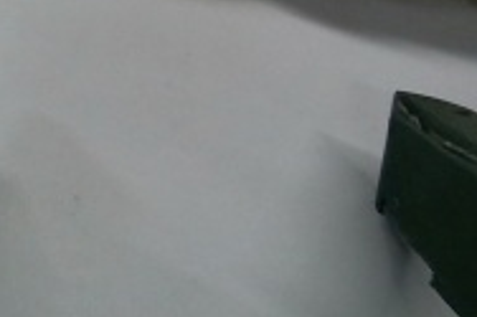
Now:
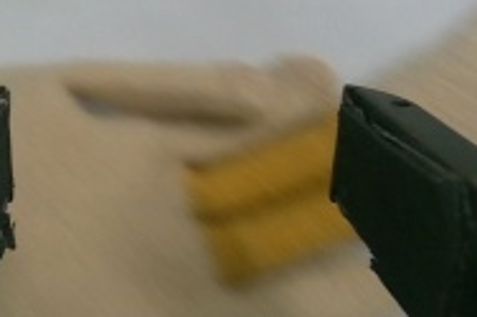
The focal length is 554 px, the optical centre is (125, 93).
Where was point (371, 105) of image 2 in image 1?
on the gripper
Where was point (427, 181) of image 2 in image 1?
on the gripper
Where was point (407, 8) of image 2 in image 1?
out of view
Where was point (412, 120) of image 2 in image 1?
on the gripper
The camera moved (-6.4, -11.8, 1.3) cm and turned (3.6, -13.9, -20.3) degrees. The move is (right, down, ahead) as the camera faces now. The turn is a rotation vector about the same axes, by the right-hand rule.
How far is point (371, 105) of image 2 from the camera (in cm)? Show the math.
Match in image 1: it moves with the camera, so can't triangulate
Depth by eye ≈ 9.2 cm
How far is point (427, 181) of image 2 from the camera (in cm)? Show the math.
Match in image 1: it moves with the camera, so can't triangulate
Depth by eye ≈ 7.3 cm
